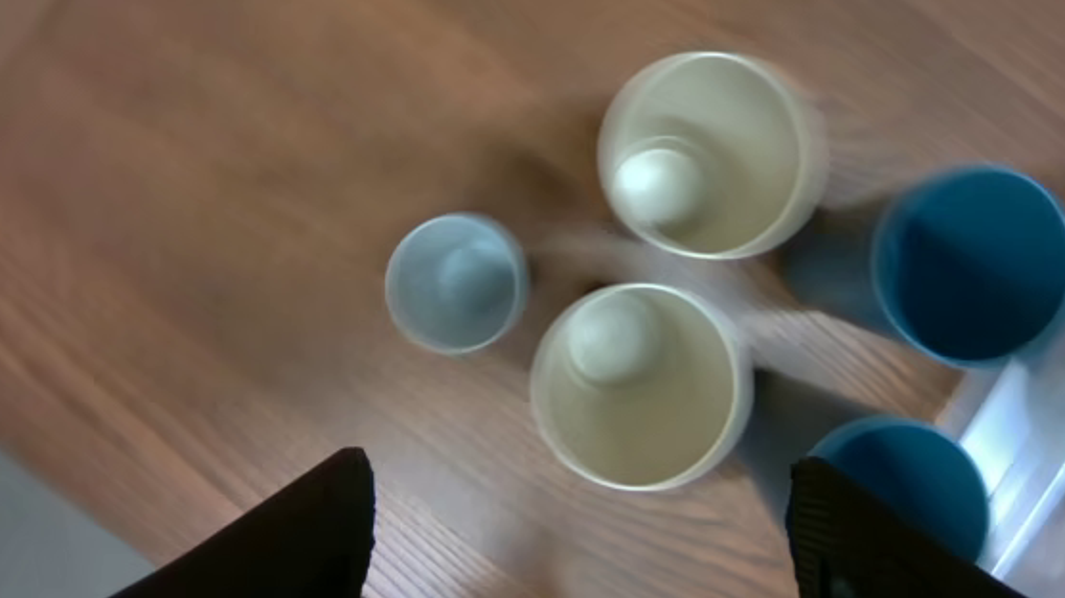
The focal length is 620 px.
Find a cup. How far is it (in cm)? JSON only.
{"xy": [458, 273], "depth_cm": 43.6}
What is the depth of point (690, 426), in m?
0.314
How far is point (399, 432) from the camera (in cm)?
43.6
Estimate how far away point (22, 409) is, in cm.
43.3
